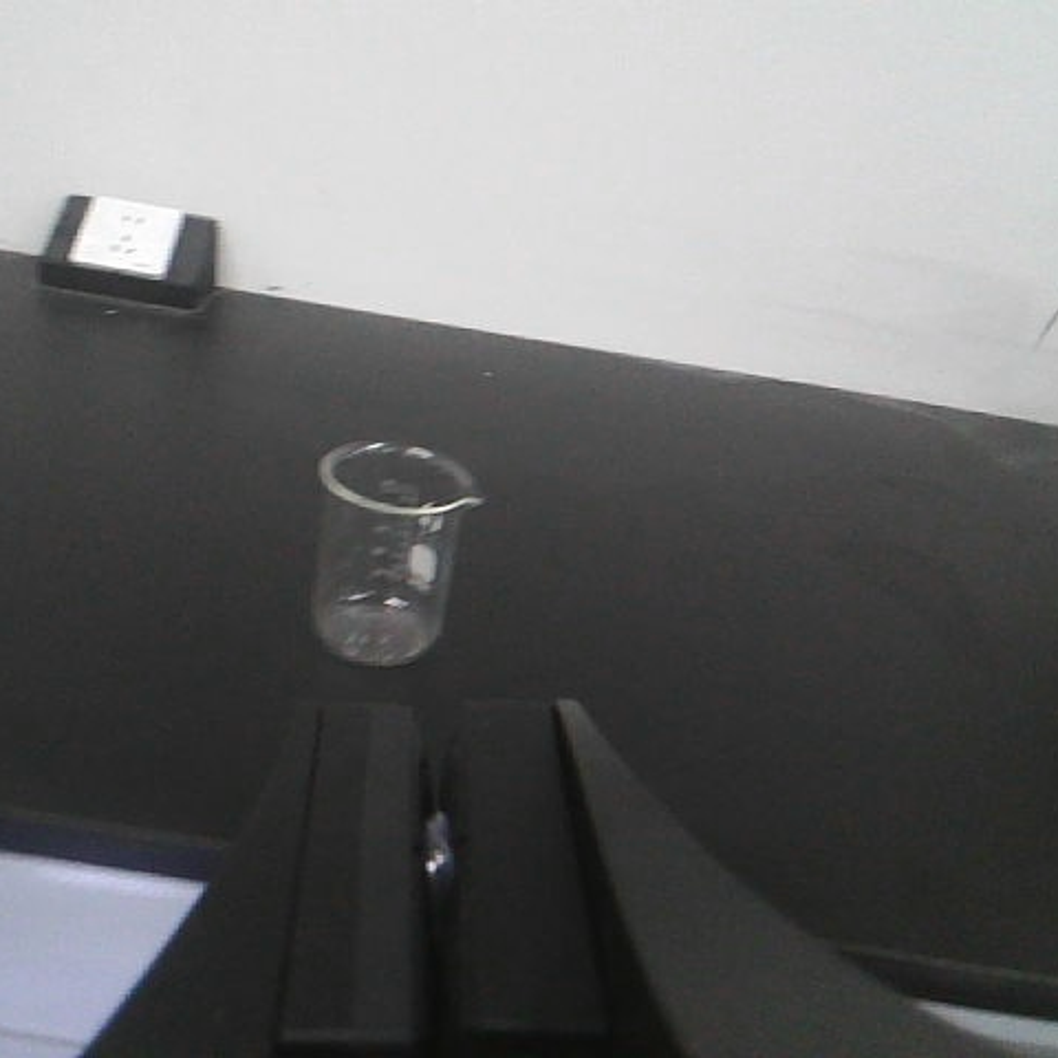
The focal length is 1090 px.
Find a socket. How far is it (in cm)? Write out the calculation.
Position in the image: (115, 247)
Edges: (52, 237), (213, 265)
Size in the image = √((213 - 52)² + (265 - 237)²) = 163 px
True size ≈ 14.7 cm
Depth = focal length · true size / size in the image = 1090 · 14.7 / 163 = 98.3 cm
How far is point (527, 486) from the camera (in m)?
0.784
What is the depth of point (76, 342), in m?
0.899
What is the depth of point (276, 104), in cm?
101.3
